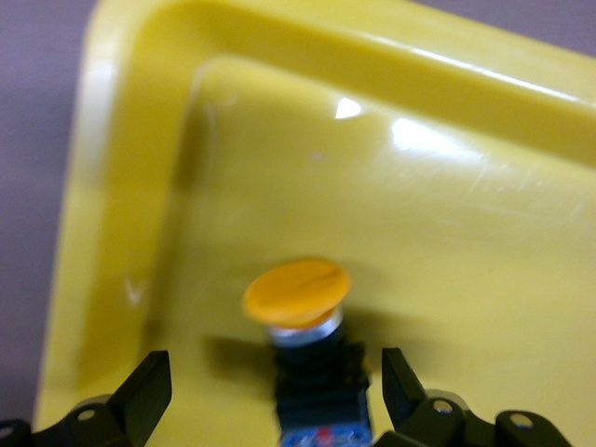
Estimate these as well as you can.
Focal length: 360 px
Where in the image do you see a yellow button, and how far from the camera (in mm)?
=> (300,323), 123 mm
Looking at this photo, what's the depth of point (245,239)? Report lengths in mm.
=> About 149 mm from the camera.
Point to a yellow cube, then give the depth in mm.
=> I can't find the yellow cube in this picture.
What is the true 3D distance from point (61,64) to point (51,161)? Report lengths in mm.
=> Around 39 mm.
